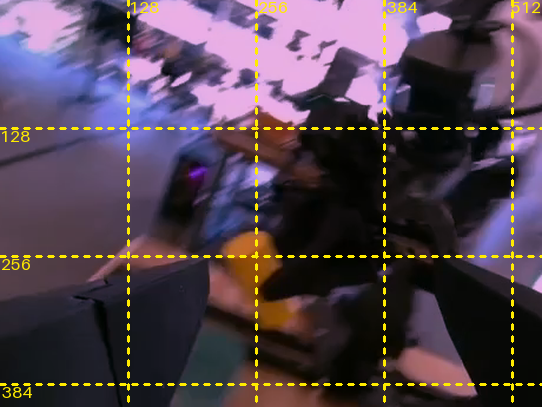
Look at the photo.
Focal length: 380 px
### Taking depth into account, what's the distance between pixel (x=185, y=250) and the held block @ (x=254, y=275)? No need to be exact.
Roughly 7 feet.

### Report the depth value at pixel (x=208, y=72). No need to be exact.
I'd estimate 14 feet.

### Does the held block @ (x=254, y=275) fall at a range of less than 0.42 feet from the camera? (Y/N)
N

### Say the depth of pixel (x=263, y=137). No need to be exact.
Depth: 6 feet.

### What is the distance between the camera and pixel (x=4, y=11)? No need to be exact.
Around 14 feet.

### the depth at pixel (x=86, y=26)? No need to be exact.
I'd estimate 14 feet.

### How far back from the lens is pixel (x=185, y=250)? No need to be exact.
Roughly 7 feet from the viewpoint.

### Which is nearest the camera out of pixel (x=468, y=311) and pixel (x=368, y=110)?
Pixel (x=468, y=311) is nearer.

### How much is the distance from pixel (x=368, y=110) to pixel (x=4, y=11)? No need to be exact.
Somewhere around 17 feet.

